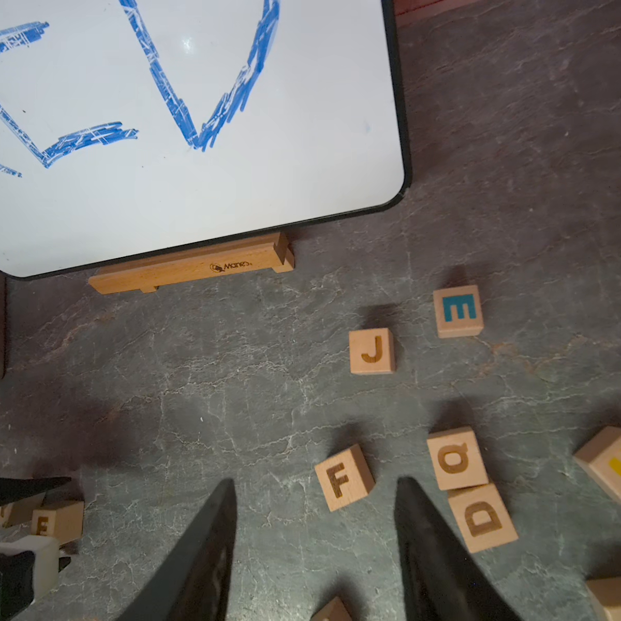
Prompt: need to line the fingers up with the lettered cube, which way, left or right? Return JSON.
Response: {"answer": "right"}

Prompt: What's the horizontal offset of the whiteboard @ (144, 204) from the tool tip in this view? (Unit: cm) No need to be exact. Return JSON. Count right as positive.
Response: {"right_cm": -13}

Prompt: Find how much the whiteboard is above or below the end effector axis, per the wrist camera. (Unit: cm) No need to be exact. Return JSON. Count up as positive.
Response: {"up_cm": 3}

